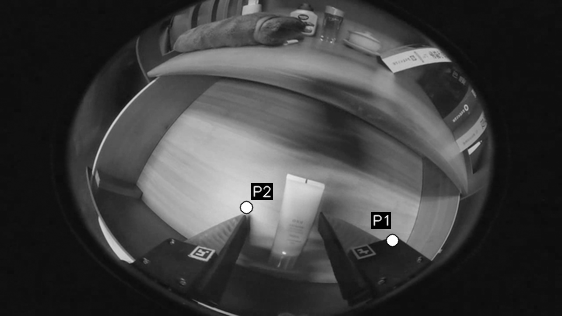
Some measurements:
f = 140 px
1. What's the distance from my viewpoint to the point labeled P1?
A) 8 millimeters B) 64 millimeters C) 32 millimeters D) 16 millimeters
B
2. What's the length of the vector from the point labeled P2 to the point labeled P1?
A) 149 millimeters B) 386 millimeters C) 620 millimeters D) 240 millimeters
A
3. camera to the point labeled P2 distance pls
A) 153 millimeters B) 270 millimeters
A
